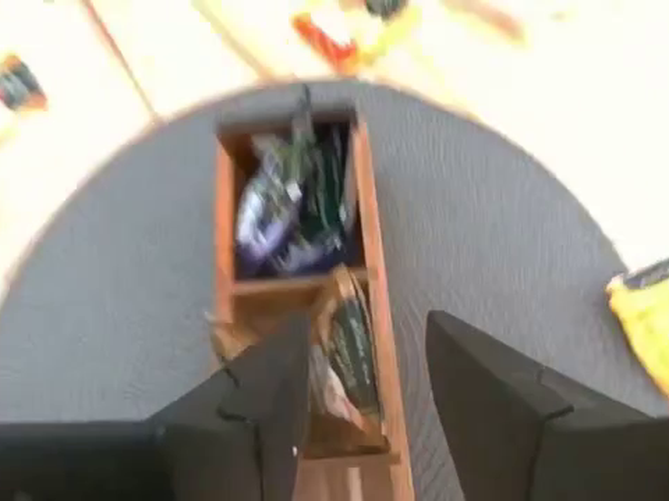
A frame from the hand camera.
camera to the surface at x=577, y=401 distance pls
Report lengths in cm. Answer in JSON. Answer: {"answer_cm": 6.4}
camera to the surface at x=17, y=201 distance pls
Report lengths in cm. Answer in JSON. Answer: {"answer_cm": 29.9}
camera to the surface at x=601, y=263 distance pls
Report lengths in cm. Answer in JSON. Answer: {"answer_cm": 24.4}
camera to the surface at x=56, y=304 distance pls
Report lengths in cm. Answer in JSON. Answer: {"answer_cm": 26.9}
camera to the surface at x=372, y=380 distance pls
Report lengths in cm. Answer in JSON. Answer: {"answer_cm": 16.3}
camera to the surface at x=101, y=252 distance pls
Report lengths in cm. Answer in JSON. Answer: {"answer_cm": 27.8}
